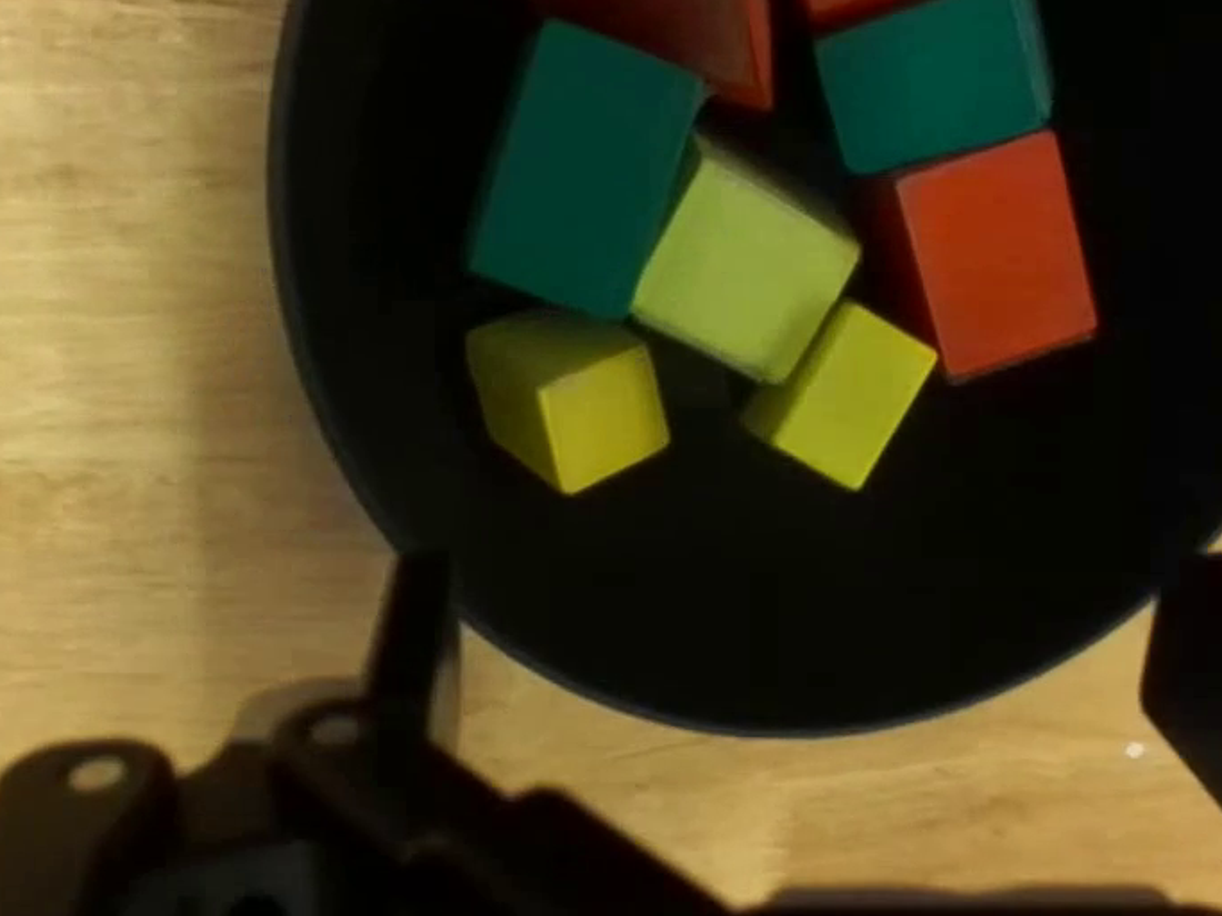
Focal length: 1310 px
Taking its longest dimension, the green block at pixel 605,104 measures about 1.6 in.
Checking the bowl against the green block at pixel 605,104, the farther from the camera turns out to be the bowl.
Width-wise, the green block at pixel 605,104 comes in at 1.1 in.
